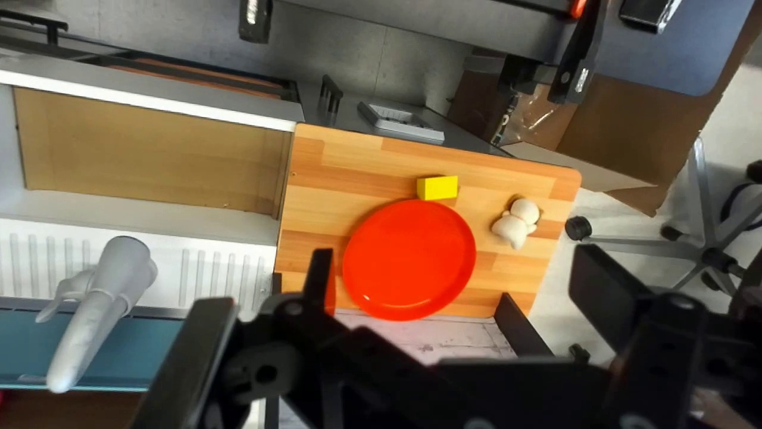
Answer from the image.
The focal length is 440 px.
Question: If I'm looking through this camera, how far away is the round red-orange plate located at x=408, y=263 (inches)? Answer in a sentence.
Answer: The depth of the round red-orange plate located at x=408, y=263 is 23.7 in.

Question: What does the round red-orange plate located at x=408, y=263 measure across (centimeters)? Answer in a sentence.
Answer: The estimated width of the round red-orange plate located at x=408, y=263 is 18.4 cm.

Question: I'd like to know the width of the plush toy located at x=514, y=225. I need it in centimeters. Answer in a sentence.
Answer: Width-wise, the plush toy located at x=514, y=225 comes in at 6.3 cm.

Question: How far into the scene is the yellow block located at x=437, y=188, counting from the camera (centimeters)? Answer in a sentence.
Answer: Measured from the camera, the yellow block located at x=437, y=188 is 54.7 cm away.

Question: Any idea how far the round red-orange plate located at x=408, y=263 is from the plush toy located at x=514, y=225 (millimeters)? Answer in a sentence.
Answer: Measured in 3D, the distance from the round red-orange plate located at x=408, y=263 to the plush toy located at x=514, y=225 is 152 mm.

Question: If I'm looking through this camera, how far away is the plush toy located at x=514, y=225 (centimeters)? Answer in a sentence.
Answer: Looking through the camera, the plush toy located at x=514, y=225 is about 59.2 cm away.

